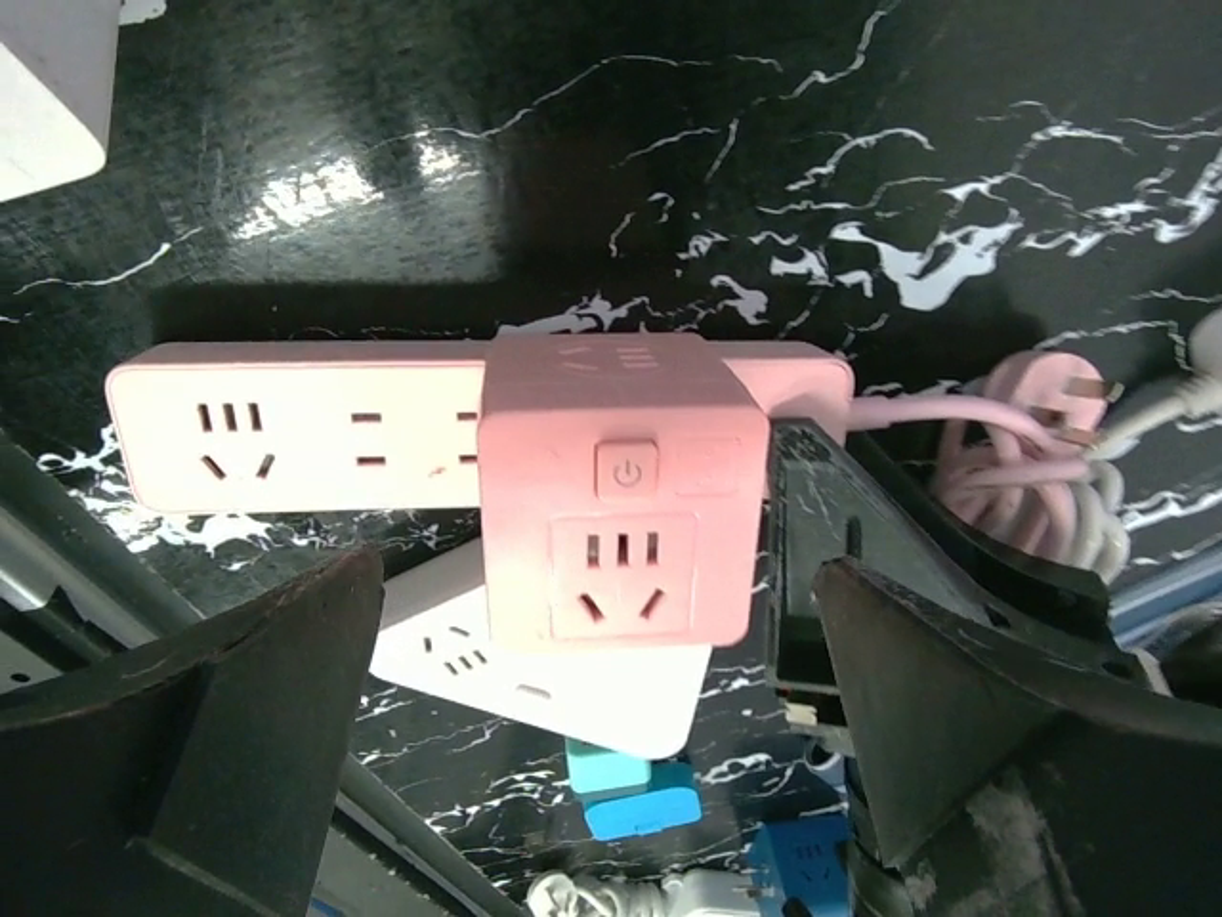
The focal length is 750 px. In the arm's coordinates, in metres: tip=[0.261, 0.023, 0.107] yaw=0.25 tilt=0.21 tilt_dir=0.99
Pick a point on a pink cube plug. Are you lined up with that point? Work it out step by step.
Pink cube plug: pixel (619, 501)
Going straight down, the gripper lands at: (599, 537)
Gap right in the image ≈ 0.004 m
Gap up in the image ≈ 0.008 m
Image right, in the arm's axes = (cos(yaw), sin(yaw)) = (cos(0.25), sin(0.25)) = (0.969, 0.247)
Image up, in the arm's axes = (-sin(yaw), cos(yaw)) = (-0.247, 0.969)
Move = gap right * image right + gap up * image up = 0.004 * (0.969, 0.247) + 0.008 * (-0.247, 0.969) = (0.002, 0.009) m
Target = tip + move = (0.261, 0.023) + (0.002, 0.009) = (0.263, 0.032) m
Length of the move = sqrt(0.002^2 + 0.009^2) = 0.009 m
Lined up (within 0.02 m)? 0.009 < 0.02, so yes
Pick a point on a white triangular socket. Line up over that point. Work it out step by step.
White triangular socket: pixel (554, 669)
Going straight down, the gripper lands at: (599, 537)
Gap right in the image ≈ -0.009 m
Gap up in the image ≈ -0.128 m
Image right, in the arm's axes = (cos(yaw), sin(yaw)) = (cos(0.25), sin(0.25)) = (0.969, 0.247)
Image up, in the arm's axes = (-sin(yaw), cos(yaw)) = (-0.247, 0.969)
Move = gap right * image right + gap up * image up = -0.009 * (0.969, 0.247) + (-0.128) * (-0.247, 0.969) = (0.023, -0.126) m
Target = tip + move = (0.261, 0.023) + (0.023, -0.126) = (0.284, -0.103) m
Length of the move = sqrt(0.023^2 + (-0.126)^2) = 0.128 m
Lined up already (within 0.02 m)? 0.128 >= 0.02, so no
